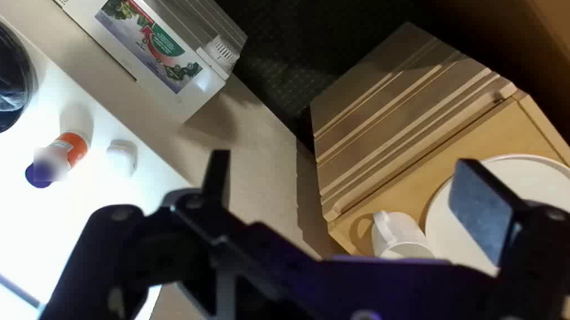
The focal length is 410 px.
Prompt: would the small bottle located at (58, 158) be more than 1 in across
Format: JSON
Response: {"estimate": true}

